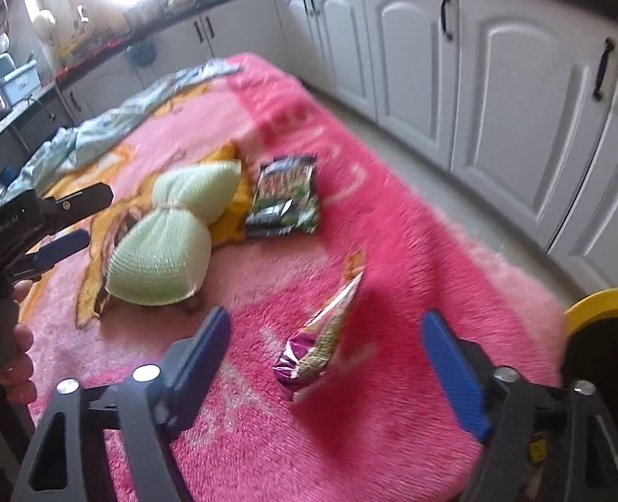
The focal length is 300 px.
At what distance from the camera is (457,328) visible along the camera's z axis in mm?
141

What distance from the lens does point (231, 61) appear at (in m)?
0.55

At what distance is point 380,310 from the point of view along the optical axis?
0.15 m

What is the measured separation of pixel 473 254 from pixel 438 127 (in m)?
0.78

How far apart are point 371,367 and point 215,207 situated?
158 millimetres

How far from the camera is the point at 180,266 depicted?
17.3cm

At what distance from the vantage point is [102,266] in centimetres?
23.6

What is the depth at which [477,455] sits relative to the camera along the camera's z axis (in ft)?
0.33

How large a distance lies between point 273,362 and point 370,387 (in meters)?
0.06

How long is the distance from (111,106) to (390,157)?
145.2 centimetres

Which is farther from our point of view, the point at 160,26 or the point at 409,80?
the point at 160,26

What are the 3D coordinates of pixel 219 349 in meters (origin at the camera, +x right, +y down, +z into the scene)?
(-0.033, 0.036, 0.101)

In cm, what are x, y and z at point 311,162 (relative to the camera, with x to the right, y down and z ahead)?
(0.2, -7.0, 23.1)

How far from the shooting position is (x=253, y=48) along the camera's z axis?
1.37 meters

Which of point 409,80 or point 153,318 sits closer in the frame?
point 153,318

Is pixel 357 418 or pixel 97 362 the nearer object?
pixel 357 418

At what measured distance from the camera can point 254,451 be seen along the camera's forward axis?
0.13 metres
